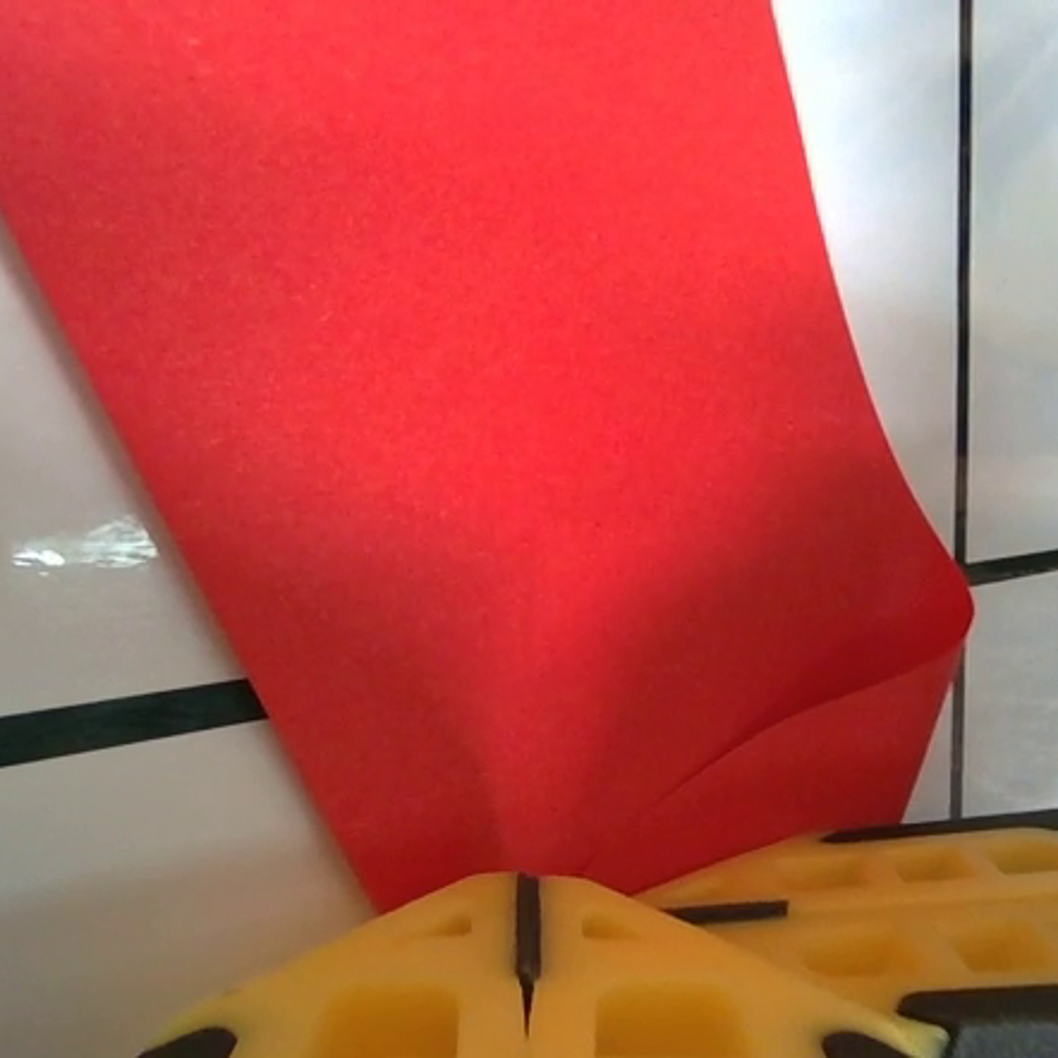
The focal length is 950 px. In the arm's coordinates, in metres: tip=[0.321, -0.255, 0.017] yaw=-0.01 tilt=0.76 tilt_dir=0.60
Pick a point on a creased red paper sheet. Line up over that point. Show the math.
Creased red paper sheet: at (441, 298)
Spot straight below the gripper: (481, 899)
Gap right in the image ≈ -0.006 m
Gap up in the image ≈ 0.062 m
Image right, in the arm's axes = (cos(yaw), sin(yaw)) = (cos(-0.01), sin(-0.01)) = (1.000, -0.010)
Image up, in the arm's axes = (-sin(yaw), cos(yaw)) = (0.010, 1.000)
Move = gap right × image right + gap up × image up = -0.006 × (1.000, -0.010) + 0.062 × (0.010, 1.000) = (-0.005, 0.062) m
Target = tip + move = (0.321, -0.255) + (-0.005, 0.062) = (0.316, -0.193) m
Distance to move = √((-0.005)² + 0.062²) = 0.062 m
Lined up before the move (within 0.02 m)? 0.062 ≥ 0.02, so no
